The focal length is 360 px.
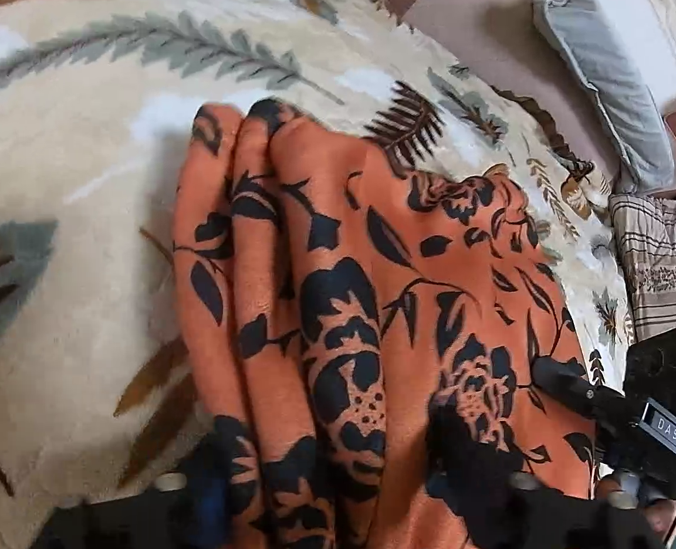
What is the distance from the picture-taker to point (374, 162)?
141mm

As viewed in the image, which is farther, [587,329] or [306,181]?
[587,329]

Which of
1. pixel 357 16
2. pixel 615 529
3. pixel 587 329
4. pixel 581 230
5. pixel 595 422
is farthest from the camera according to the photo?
pixel 581 230

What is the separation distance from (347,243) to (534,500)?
0.278 ft

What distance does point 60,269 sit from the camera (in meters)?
0.096

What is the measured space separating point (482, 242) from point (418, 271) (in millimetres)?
68

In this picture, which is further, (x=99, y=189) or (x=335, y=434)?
(x=99, y=189)

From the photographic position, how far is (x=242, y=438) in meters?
0.084

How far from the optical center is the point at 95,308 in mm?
100

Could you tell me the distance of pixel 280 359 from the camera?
0.093 m

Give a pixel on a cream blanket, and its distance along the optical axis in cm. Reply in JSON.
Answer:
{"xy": [50, 162], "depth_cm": 10.5}

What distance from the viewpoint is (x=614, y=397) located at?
0.146 m

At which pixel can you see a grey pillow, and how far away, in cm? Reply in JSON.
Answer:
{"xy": [597, 68], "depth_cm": 39.2}

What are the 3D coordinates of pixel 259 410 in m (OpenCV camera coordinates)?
(-0.020, 0.035, 0.087)

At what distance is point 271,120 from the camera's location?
12.3 cm

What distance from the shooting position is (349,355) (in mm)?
92

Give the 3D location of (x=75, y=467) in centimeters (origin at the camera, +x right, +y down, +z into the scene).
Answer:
(-8.0, 5.5, 7.5)

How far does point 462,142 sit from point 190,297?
1.020 feet

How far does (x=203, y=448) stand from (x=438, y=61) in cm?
48.5
